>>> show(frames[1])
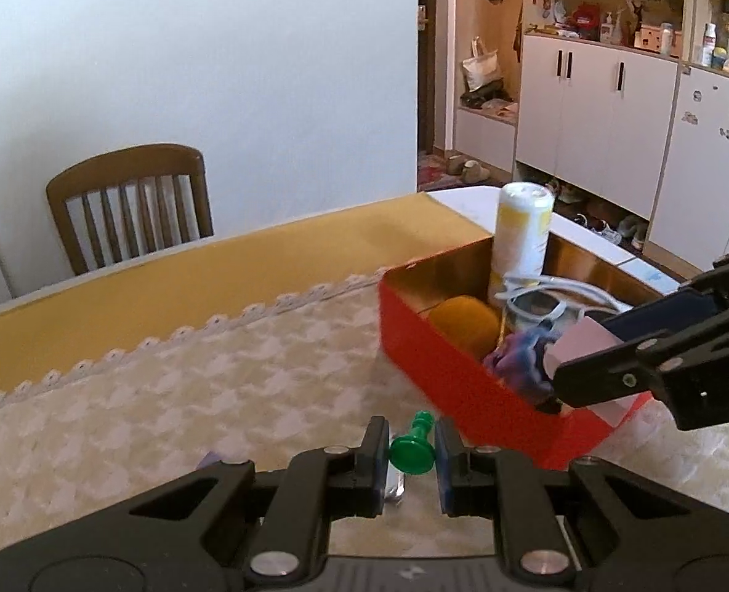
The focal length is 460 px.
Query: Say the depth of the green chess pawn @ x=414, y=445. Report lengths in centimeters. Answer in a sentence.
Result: The green chess pawn @ x=414, y=445 lies at roughly 12.9 centimetres from the camera.
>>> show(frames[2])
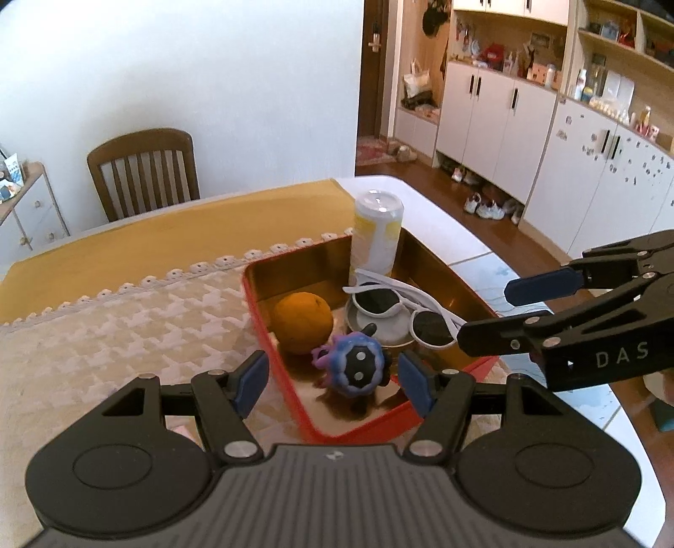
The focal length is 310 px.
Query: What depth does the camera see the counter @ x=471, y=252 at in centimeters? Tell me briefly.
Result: The depth of the counter @ x=471, y=252 is 42.1 centimetres.
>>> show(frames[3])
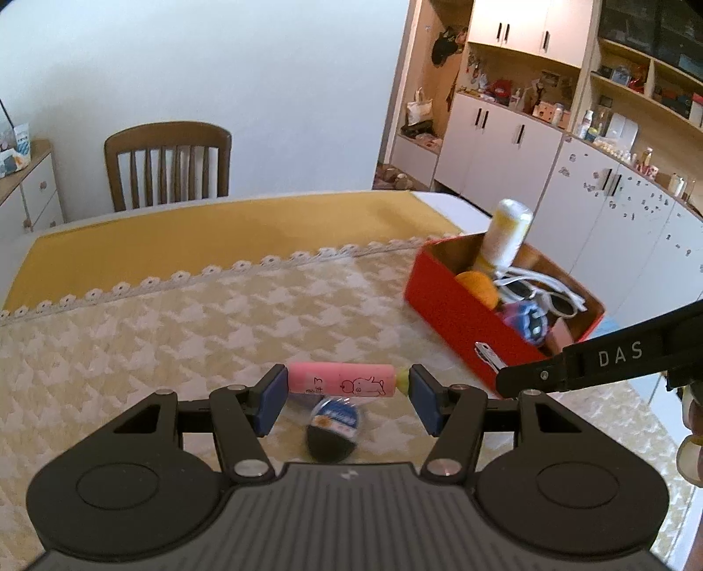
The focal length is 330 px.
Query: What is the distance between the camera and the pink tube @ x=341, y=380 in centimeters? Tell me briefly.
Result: The depth of the pink tube @ x=341, y=380 is 14.6 centimetres.
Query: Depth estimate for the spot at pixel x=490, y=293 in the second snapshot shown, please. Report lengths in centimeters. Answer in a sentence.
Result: Looking through the camera, the spot at pixel x=490, y=293 in the second snapshot shown is about 36.0 centimetres away.
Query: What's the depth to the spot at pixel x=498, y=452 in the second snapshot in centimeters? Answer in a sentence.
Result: The distance between the lens and the spot at pixel x=498, y=452 in the second snapshot is 5.3 centimetres.
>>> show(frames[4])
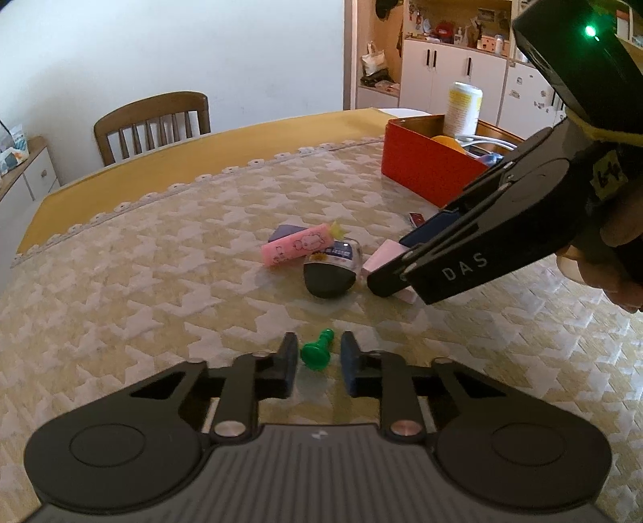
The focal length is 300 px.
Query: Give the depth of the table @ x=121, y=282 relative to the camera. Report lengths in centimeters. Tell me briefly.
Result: From the lens, the table @ x=121, y=282 is about 20.8 centimetres away.
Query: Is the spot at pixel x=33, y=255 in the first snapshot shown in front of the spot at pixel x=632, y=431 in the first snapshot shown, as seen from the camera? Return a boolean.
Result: false
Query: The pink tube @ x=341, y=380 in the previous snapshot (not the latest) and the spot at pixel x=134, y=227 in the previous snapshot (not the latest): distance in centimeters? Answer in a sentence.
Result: As the crow flies, the pink tube @ x=341, y=380 in the previous snapshot (not the latest) to the spot at pixel x=134, y=227 in the previous snapshot (not the latest) is 39.8 centimetres.
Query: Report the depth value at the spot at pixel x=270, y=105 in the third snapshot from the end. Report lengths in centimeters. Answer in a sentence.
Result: The spot at pixel x=270, y=105 in the third snapshot from the end appears at a camera distance of 102.3 centimetres.
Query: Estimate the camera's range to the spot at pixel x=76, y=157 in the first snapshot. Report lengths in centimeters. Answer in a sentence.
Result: In camera coordinates, the spot at pixel x=76, y=157 in the first snapshot has a depth of 95.7 centimetres.
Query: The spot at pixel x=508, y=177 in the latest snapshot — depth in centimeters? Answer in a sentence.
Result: The range from the camera to the spot at pixel x=508, y=177 in the latest snapshot is 12.6 centimetres.
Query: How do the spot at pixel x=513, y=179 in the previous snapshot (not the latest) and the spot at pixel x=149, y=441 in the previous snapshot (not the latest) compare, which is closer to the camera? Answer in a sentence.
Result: Looking at the spot at pixel x=513, y=179 in the previous snapshot (not the latest) and the spot at pixel x=149, y=441 in the previous snapshot (not the latest), the camera sits closer to the spot at pixel x=149, y=441 in the previous snapshot (not the latest).
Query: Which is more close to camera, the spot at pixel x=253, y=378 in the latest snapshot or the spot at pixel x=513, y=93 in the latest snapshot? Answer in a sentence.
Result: Of the spot at pixel x=253, y=378 in the latest snapshot and the spot at pixel x=513, y=93 in the latest snapshot, nearest the camera position is the spot at pixel x=253, y=378 in the latest snapshot.
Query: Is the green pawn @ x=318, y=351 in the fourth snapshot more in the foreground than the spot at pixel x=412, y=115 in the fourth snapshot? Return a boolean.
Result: true
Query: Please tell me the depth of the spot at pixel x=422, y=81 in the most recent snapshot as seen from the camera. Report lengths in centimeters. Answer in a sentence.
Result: The camera depth at the spot at pixel x=422, y=81 in the most recent snapshot is 203.6 centimetres.
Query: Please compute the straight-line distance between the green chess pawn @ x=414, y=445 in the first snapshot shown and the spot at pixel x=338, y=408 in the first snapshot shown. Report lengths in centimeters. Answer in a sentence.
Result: The green chess pawn @ x=414, y=445 in the first snapshot shown and the spot at pixel x=338, y=408 in the first snapshot shown sit about 19.7 centimetres from each other.
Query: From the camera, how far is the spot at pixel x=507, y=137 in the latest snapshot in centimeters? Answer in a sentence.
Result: Along the camera's viewing axis, the spot at pixel x=507, y=137 in the latest snapshot is 32.9 centimetres out.
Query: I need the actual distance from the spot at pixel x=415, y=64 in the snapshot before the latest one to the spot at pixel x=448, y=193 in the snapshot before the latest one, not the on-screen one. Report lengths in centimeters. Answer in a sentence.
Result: The distance from the spot at pixel x=415, y=64 in the snapshot before the latest one to the spot at pixel x=448, y=193 in the snapshot before the latest one is 131.2 centimetres.
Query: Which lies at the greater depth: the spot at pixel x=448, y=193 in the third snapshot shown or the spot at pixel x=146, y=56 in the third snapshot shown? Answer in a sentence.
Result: Of the spot at pixel x=448, y=193 in the third snapshot shown and the spot at pixel x=146, y=56 in the third snapshot shown, the one with the larger depth is the spot at pixel x=448, y=193 in the third snapshot shown.
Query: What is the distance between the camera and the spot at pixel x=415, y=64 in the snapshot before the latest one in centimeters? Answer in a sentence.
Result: From where the picture was taken, the spot at pixel x=415, y=64 in the snapshot before the latest one is about 248.8 centimetres away.
